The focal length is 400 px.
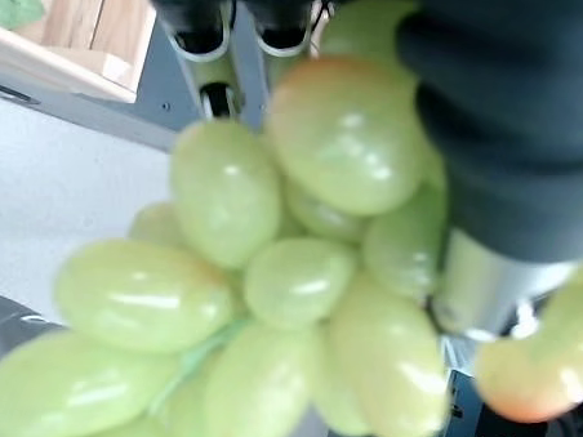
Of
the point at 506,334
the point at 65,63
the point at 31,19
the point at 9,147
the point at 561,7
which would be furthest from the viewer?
the point at 9,147

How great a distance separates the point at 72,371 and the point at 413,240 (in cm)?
7.5

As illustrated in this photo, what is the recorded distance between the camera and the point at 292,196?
85mm

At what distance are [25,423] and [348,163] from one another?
3.26 inches

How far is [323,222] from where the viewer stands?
0.276ft

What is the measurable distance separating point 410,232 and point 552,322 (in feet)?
0.158

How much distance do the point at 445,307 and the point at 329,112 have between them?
0.042 metres

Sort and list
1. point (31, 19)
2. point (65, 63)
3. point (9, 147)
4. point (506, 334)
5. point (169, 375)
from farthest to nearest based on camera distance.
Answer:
point (9, 147) → point (31, 19) → point (65, 63) → point (169, 375) → point (506, 334)

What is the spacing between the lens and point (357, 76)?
2.91 inches

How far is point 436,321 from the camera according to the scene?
77mm

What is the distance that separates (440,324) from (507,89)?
0.151 ft

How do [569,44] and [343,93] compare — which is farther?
[343,93]

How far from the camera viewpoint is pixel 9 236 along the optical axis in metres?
1.015

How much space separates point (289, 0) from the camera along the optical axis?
8.3 cm

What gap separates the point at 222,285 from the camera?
0.090 meters

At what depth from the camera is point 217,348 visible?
92mm

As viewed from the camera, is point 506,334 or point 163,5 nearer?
point 506,334

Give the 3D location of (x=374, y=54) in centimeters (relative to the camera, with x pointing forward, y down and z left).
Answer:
(7.5, -2.9, -1.5)

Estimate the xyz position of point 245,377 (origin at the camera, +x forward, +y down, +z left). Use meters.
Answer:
(0.082, 0.033, 0.009)

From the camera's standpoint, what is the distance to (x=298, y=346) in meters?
0.085

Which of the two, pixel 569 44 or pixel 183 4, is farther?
pixel 183 4

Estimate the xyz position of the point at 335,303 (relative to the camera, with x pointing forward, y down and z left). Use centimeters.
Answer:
(8.2, 1.8, -0.9)
